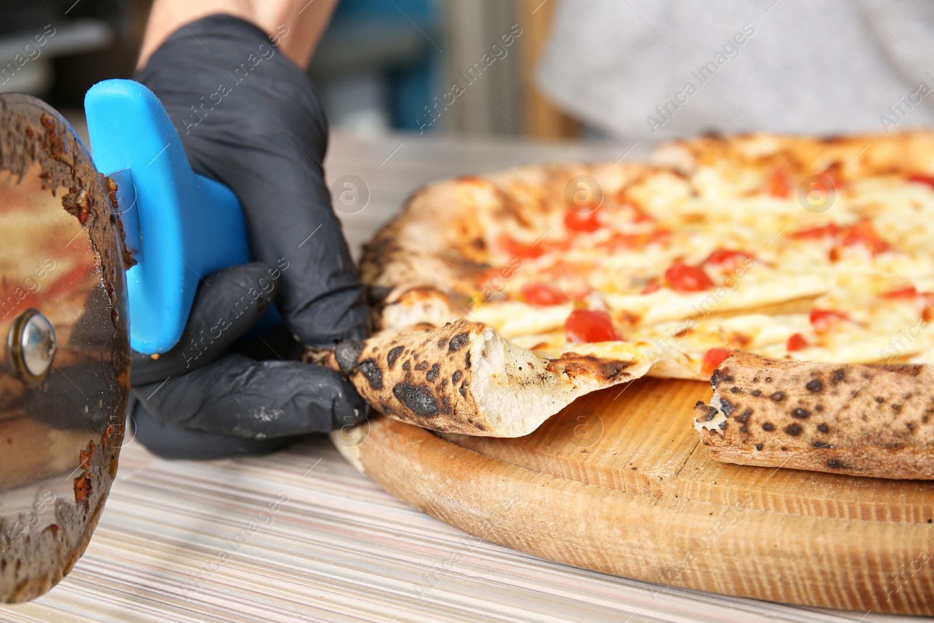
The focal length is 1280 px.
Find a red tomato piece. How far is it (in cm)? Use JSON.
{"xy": [591, 327], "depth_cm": 43.7}
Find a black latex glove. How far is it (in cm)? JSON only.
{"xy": [280, 228], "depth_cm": 42.3}
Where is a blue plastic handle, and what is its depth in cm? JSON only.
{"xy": [161, 211], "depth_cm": 37.7}
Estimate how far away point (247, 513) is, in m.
0.403
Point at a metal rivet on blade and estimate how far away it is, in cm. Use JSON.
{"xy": [31, 345], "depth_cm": 30.9}
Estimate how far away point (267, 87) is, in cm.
45.3
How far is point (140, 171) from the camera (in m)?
0.373
